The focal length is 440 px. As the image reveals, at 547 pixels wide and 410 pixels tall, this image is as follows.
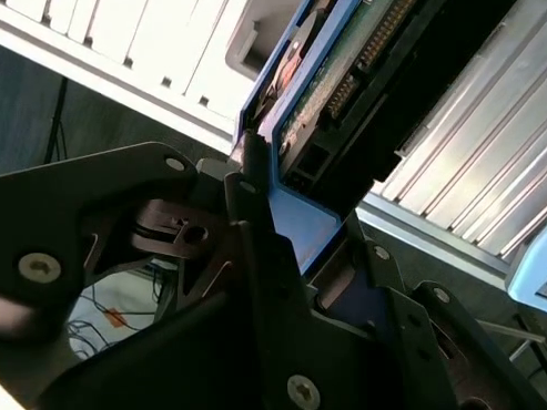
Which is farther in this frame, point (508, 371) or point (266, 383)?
point (508, 371)

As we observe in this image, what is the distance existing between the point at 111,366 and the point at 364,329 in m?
0.06

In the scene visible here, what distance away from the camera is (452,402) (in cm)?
8.0

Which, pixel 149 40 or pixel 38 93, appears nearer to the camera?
pixel 149 40

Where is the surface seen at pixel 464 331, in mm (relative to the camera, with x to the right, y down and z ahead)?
(48, 32, 111)

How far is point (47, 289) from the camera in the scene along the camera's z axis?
0.213ft

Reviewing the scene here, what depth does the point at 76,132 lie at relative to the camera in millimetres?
1296

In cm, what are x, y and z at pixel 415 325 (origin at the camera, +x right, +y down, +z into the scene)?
(3.1, 2.6, 9.5)

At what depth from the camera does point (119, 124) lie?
128.8cm

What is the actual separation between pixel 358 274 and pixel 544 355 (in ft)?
6.03

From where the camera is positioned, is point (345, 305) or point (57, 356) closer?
point (57, 356)

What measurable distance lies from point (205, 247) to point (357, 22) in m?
0.08

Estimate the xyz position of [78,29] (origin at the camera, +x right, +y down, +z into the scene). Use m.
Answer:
(-0.180, -0.162, 0.399)

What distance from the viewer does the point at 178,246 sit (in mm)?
109

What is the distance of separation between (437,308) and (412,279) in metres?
1.56

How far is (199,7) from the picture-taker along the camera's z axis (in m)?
0.39

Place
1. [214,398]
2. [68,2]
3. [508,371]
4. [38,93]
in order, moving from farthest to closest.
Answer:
[38,93] → [68,2] → [508,371] → [214,398]

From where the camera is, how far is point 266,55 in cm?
40.7

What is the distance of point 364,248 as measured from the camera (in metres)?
0.13

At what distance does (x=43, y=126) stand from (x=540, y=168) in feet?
4.25

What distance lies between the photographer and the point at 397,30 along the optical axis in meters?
0.11

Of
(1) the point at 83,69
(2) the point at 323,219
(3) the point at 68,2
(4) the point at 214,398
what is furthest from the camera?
(1) the point at 83,69

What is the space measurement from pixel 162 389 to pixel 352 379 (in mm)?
36
